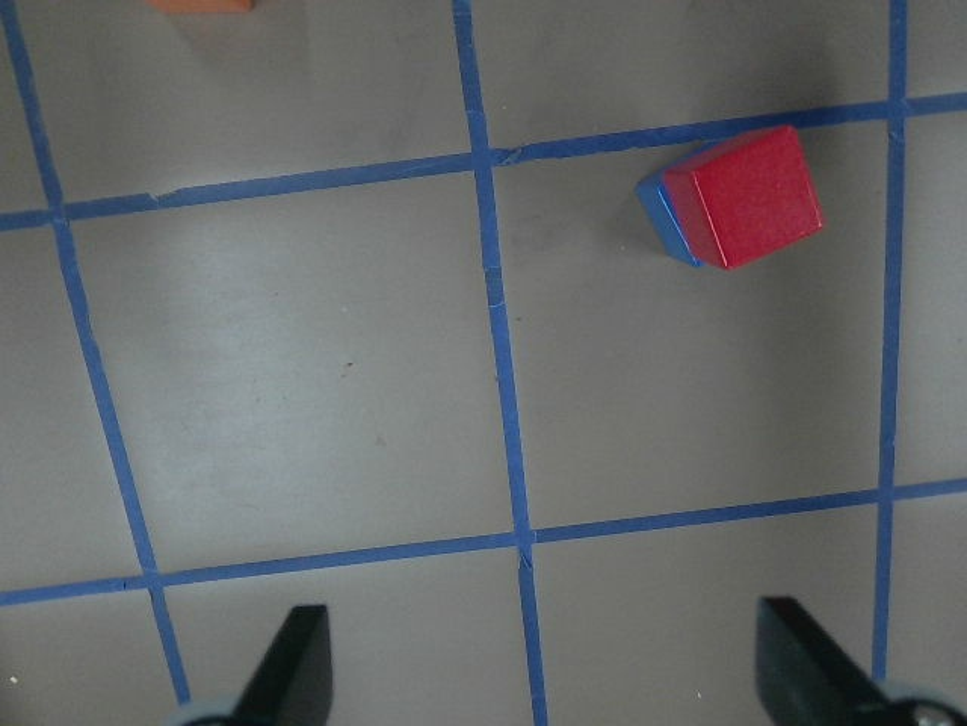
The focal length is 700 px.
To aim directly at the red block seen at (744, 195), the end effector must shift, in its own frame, up.
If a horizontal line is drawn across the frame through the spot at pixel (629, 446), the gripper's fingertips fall below it.
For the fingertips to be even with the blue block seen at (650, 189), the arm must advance 22.6 centimetres.
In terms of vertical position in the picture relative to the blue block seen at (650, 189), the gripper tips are further down.
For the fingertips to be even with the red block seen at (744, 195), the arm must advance 16.4 centimetres.
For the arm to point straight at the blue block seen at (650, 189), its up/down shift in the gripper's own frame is 12.5 centimetres up.
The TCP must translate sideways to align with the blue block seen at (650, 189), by 7.4 centimetres right.
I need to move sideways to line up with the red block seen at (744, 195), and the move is 10.1 centimetres right.
